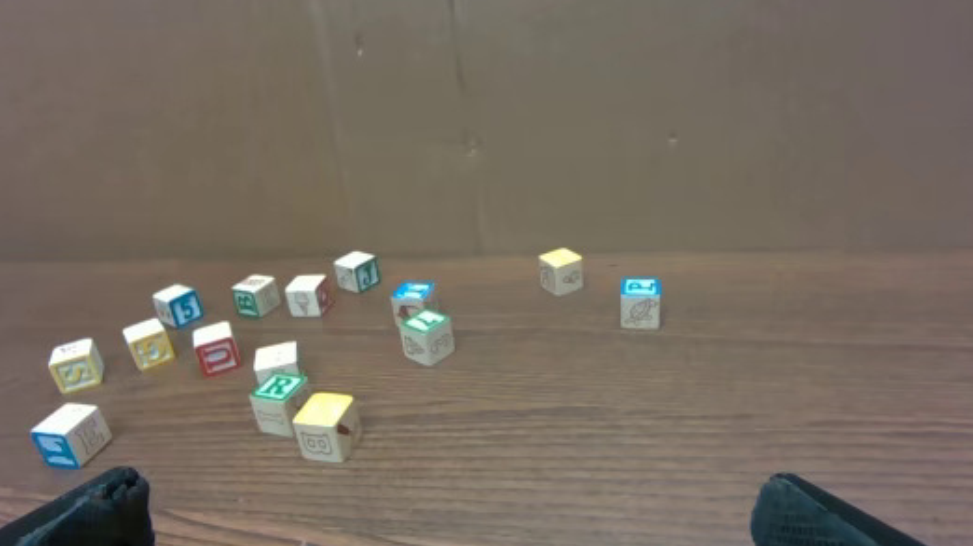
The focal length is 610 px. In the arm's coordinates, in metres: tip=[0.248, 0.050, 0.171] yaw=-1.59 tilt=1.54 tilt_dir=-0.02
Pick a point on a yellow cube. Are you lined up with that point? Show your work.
Yellow cube: at (325, 425)
Where the gripper would land if it went straight down: below the picture
Gap right in the picture: about -0.106 m
Gap up in the picture: about 0.222 m
Picture right, in the arm's axes = (cos(yaw), sin(yaw)) = (cos(-1.59), sin(-1.59)) = (-0.019, -1.000)
Picture up, in the arm's axes = (-sin(yaw), cos(yaw)) = (1.000, -0.019)
Move = gap right * picture right + gap up * picture up = -0.106 * (-0.019, -1.000) + 0.222 * (1.000, -0.019) = (0.224, 0.102) m
Target = tip + move = (0.248, 0.050) + (0.224, 0.102) = (0.472, 0.152) m
Distance to move = sqrt(0.224^2 + 0.102^2) = 0.246 m
Lined up (within 0.02 m)? 0.246 >= 0.02, so no
